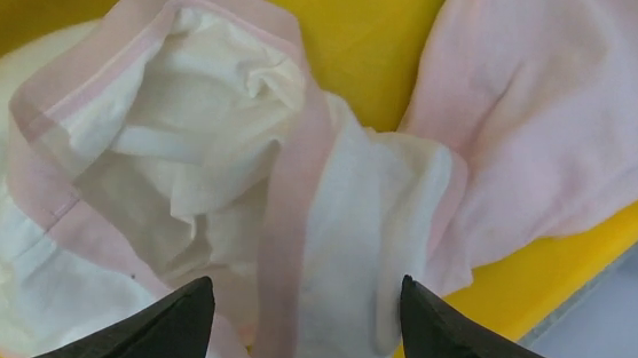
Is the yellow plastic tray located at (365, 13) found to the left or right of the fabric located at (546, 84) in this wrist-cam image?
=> Left
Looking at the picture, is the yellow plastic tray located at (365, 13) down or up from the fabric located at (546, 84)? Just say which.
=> Up
